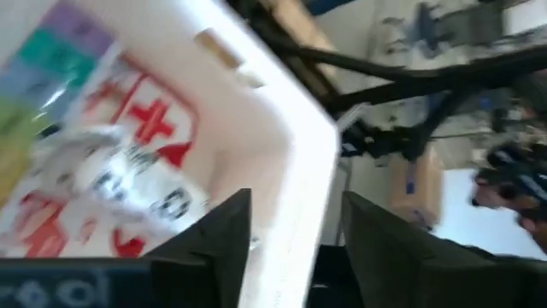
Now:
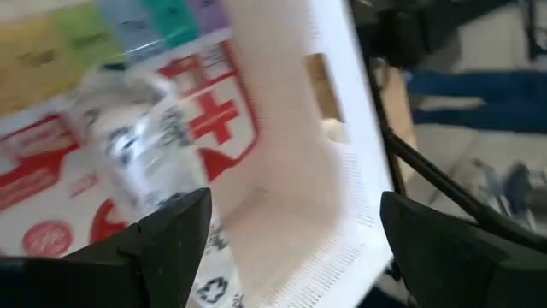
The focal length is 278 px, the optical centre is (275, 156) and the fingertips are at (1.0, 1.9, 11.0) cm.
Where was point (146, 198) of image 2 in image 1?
[150, 210]
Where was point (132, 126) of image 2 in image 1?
[109, 171]
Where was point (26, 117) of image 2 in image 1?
[11, 210]
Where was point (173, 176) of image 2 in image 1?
[159, 187]
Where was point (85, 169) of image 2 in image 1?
[81, 219]
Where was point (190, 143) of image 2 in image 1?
[156, 157]
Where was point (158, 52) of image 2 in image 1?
[73, 96]
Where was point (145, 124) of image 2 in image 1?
[120, 165]
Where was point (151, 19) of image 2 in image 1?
[44, 72]
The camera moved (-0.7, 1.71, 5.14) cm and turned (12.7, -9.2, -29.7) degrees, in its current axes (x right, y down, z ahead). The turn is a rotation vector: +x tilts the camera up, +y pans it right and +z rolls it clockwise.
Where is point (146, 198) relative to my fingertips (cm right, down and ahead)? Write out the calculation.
Same point in image 1: (150, 210)
Lens distortion: small
Corrected for the turn = (150, 210) rotated by (-12.7, 9.2, 29.7) degrees = (170, 211)
Disparity in x = 170 − 146 = 24 px
Pixels from centre = 170 − 275 = -105 px
Depth = (focal length × move right − pixels from centre × move ahead) / disparity = (278 × (-0.7) − (-105) × 5.14) / 24 = (-194.6 − (-539.7)) / 24 = 345.1 / 24 = 14.4 cm
Right of the camera = (x − centre x) × depth / focal length = (146 − 275) × 14.4 / 278 = -6.7 cm
Down from the camera = (y − centre y) × depth / focal length = (198 − 156) × 14.4 / 278 = 2.2 cm
Offset = (right, down, depth) − fingertips = (-6.7, 2.2, 14.4) − (1.0, 1.9, 11.0) = (-7.7, 0.3, 3.4) cm
Between the fingers? no
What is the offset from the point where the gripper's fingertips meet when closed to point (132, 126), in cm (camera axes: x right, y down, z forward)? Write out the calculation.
Same point in image 1: (109, 171)
Lens distortion: small
Corrected for the turn = (109, 171) rotated by (-12.7, 9.2, 29.7) degrees = (161, 159)
Disparity in y = 159 − 126 = 33 px
Pixels from centre = 159 − 156 = 3 px
Depth = (focal length × move down − pixels from centre × move ahead) / disparity = (278 × 1.71 − 3 × 5.14) / 33 = (475.38 − 15.42) / 33 = 459.96 / 33 = 13.9 cm
Right of the camera = (x − centre x) × depth / focal length = (132 − 275) × 13.9 / 278 = -7.2 cm
Down from the camera = (y − centre y) × depth / focal length = (126 − 156) × 13.9 / 278 = -1.5 cm
Offset = (right, down, depth) − fingertips = (-7.2, -1.5, 13.9) − (1.0, 1.9, 11.0) = (-8.2, -3.4, 2.9) cm
Between the fingers? no
